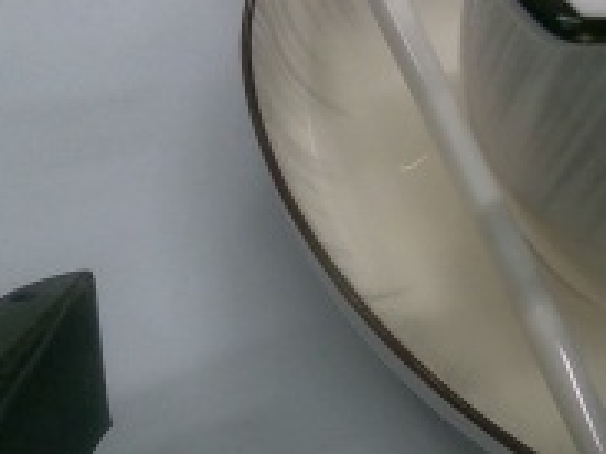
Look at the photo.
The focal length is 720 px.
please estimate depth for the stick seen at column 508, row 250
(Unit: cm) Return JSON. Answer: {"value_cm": 11.4}
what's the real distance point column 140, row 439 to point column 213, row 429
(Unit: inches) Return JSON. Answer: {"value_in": 0.5}
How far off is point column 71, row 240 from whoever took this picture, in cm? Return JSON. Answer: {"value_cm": 13.9}
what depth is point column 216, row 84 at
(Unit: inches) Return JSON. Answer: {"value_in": 6.7}
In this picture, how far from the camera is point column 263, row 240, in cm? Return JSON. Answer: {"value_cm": 14.9}
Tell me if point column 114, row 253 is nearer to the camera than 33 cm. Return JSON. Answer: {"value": true}
